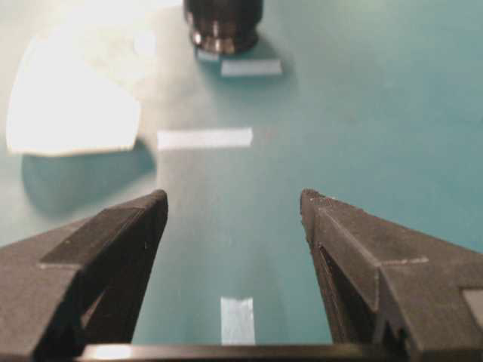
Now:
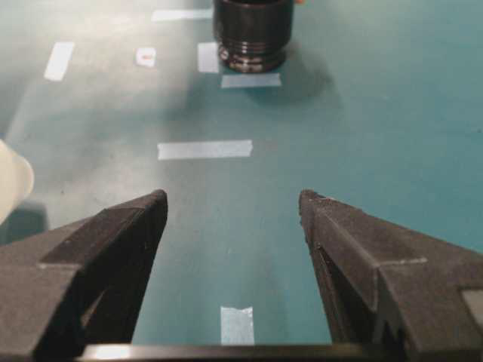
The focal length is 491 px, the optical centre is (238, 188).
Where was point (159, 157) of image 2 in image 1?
[158, 148]
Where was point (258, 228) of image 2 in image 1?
[258, 221]
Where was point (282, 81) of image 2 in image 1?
[282, 69]
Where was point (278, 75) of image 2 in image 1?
[278, 63]
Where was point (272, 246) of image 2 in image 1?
[272, 240]
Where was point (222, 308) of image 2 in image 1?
[222, 300]
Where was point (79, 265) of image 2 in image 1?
on the gripper
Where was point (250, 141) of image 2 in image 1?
[250, 130]
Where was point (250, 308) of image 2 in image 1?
[251, 300]
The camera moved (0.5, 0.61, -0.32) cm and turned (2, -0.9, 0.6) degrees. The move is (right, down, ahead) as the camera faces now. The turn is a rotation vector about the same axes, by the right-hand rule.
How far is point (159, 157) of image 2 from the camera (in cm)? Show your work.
Match in image 1: (158, 148)
Lens distortion: small
Corrected for the turn = (158, 148) rotated by (-2, 0.9, -0.6) degrees = (166, 166)
Parallax in y = 166 − 157 = 9 px, too small to triangulate
Estimated depth ≈ 36.5 cm
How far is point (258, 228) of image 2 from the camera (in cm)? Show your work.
Match in image 1: (258, 221)
Lens distortion: small
Corrected for the turn = (258, 221) rotated by (-2, 0.9, -0.6) degrees = (266, 238)
Parallax in y = 238 − 228 = 10 px
Pixels from centre = 238 − 188 = 50 px
Depth = (focal length × move down − pixels from centre × move ahead) / parallax = (491 × 0.61 − 50 × (-0.32)) / 10 = (299.51 − (-16)) / 10 = 315.51 / 10 = 31.6 cm
